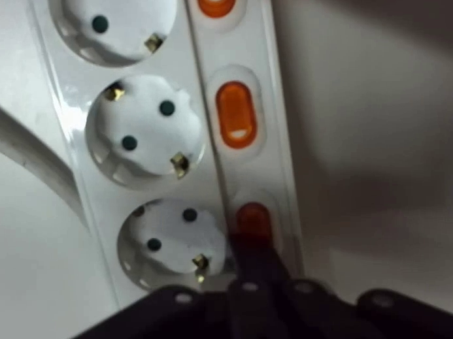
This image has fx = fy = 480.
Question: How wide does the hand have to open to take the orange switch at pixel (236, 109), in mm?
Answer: 11 mm.

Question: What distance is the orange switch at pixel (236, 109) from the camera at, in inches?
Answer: 6.1 in.

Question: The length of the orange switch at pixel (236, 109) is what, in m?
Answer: 0.022 m.

